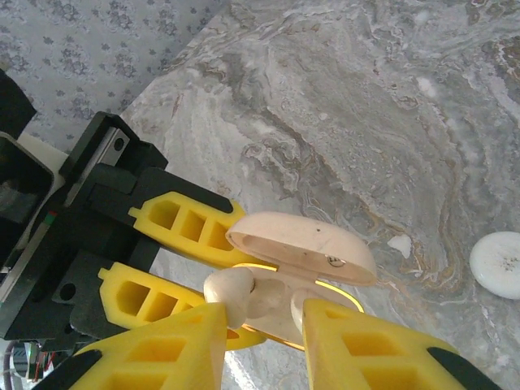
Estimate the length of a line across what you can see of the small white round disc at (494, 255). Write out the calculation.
Real span ≈ 4.5 cm
Edges: (494, 232), (494, 293)
Span in pixels = 293 - 232 = 61 px
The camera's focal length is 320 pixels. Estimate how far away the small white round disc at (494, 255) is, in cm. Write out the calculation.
Depth = focal length · real span / span in pixels = 320 · 4.5 / 61 = 23.6 cm
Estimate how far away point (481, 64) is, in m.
0.324
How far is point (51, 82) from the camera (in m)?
0.534
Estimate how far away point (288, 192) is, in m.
0.359
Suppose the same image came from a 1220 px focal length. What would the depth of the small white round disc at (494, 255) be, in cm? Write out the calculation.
Depth = focal length · real span / span in pixels = 1220 · 4.5 / 61 = 90.0 cm
